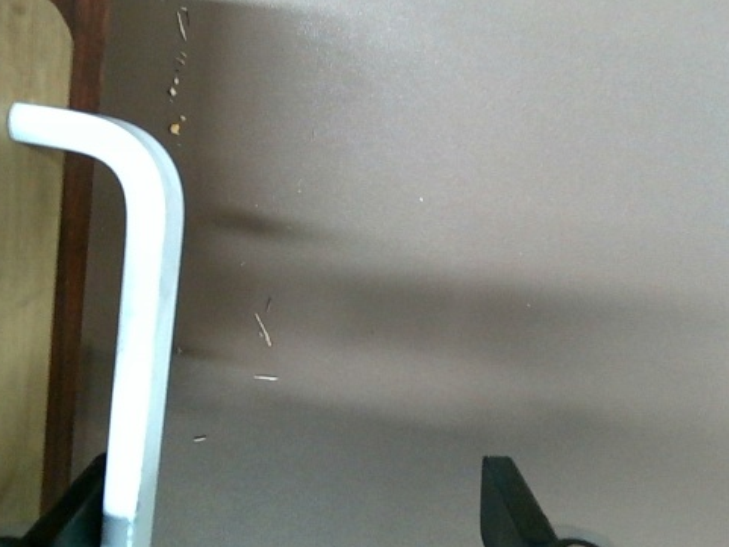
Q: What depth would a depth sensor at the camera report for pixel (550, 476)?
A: 29.1 cm
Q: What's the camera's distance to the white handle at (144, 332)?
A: 11.6 cm
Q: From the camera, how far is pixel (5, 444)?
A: 13.6 cm
